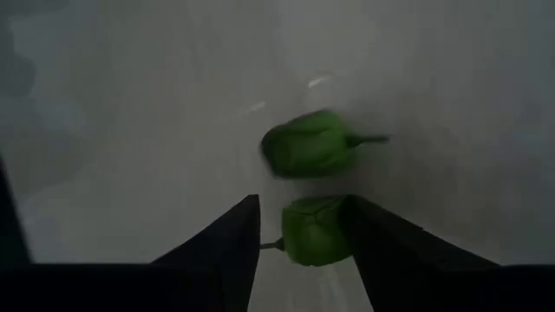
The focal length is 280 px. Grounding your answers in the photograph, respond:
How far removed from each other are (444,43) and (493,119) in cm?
3.3

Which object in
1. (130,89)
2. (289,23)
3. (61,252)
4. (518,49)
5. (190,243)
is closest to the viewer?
(190,243)

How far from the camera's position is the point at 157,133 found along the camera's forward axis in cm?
15.4

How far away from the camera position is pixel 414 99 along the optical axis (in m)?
0.111

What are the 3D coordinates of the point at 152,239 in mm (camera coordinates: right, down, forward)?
(-76, 49, 167)

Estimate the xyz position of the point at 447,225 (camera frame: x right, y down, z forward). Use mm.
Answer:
(67, 27, 113)

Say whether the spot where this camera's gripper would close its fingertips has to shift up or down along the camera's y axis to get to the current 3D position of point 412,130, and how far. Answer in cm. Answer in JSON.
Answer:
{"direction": "up", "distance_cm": 2.9}

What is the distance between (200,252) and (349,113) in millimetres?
84

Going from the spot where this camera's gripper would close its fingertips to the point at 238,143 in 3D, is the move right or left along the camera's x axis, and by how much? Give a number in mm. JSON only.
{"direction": "left", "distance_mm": 31}

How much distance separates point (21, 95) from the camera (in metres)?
0.186

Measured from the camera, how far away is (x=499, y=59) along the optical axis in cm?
10.0

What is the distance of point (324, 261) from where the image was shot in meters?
0.112

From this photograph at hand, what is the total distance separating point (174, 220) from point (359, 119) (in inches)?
4.47

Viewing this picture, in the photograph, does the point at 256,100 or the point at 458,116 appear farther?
the point at 256,100

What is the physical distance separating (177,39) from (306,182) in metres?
0.096

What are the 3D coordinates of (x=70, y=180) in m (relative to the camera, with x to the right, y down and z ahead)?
(-0.137, 0.015, 0.183)

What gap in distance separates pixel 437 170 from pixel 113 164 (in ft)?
0.564

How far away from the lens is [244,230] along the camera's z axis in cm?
7.7

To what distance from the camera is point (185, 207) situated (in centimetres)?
15.5

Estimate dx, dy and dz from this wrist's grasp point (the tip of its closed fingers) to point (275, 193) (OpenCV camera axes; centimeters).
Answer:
(-1.3, -0.1, 2.7)

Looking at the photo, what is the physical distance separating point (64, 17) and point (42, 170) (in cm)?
10.1

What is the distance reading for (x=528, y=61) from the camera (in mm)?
97

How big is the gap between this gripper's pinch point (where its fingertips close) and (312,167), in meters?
0.015

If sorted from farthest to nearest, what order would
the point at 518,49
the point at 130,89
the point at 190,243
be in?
the point at 130,89, the point at 518,49, the point at 190,243

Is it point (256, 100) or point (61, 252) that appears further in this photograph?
point (61, 252)

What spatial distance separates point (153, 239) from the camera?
6.54 inches

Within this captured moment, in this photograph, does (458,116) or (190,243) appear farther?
(458,116)
